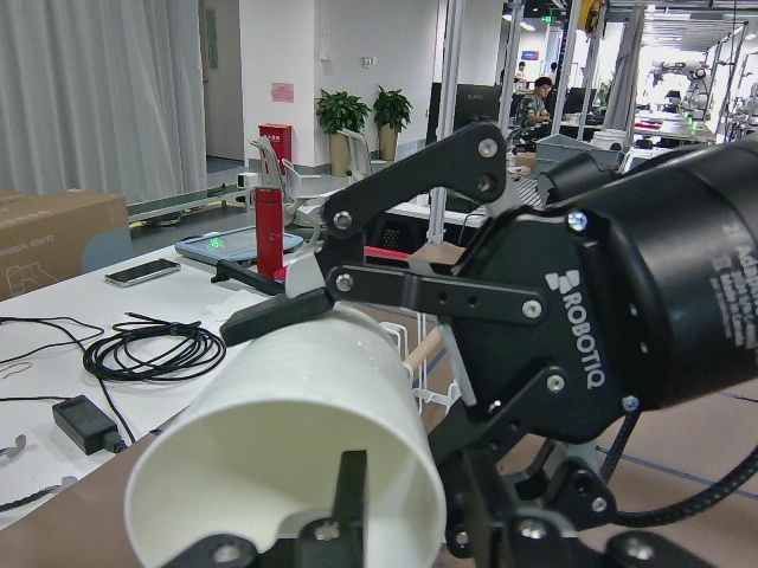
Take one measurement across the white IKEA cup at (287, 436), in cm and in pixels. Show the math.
Actual size: about 7.5 cm
Edge pixels: (162, 436), (426, 437)
Size in the image = sqrt((426 - 162)^2 + (437 - 436)^2) = 264 px
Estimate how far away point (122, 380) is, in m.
0.899
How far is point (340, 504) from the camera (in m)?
0.126
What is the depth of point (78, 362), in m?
0.943
